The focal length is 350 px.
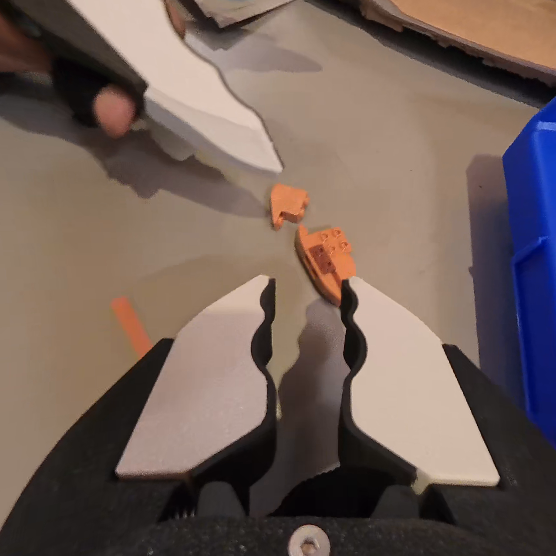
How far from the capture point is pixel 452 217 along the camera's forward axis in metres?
0.20

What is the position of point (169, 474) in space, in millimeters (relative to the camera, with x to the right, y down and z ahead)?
(-19, 35, 62)

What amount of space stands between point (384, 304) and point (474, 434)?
0.05 metres

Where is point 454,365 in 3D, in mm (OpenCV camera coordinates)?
(45, 23, 82)

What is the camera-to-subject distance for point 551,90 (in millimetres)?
237

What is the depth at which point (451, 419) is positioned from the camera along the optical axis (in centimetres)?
6.8

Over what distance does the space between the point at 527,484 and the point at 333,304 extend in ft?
0.43

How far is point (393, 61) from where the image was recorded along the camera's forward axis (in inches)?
9.71

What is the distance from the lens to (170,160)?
0.22m

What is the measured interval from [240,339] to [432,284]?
13.4cm

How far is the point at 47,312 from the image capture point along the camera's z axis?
18.4cm

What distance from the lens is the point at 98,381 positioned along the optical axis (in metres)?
0.17

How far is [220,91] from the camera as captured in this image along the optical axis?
140mm

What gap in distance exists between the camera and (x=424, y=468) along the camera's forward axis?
0.06 m

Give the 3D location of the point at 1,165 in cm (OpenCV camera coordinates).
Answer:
(-15.0, -6.0, 21.6)
